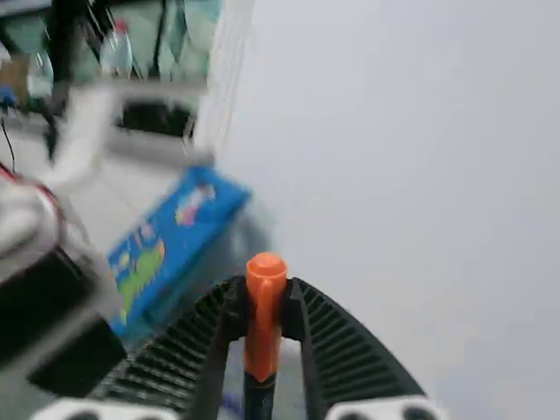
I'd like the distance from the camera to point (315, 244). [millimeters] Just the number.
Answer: 561
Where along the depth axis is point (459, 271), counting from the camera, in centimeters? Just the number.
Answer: 45.1
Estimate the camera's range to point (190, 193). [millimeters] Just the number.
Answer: 637
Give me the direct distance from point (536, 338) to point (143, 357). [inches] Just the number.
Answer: 17.4
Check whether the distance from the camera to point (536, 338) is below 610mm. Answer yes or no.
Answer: Yes
